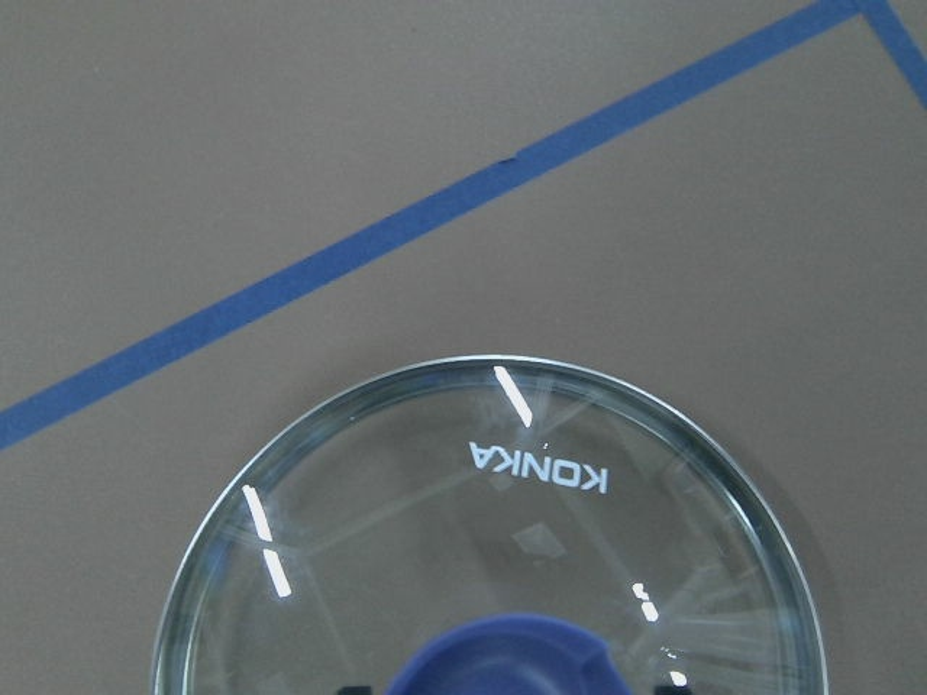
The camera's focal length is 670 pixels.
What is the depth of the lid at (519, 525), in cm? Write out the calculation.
Physical size ≈ 16.3 cm
Opposite edges: (203, 525), (777, 525)
Size in pixels = 777 - 203 = 574 px
Depth = focal length · physical size / size in pixels = 670 · 16.3 / 574 = 19.0 cm
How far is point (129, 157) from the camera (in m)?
0.21
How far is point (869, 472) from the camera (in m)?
0.20
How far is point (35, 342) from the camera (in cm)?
19.9
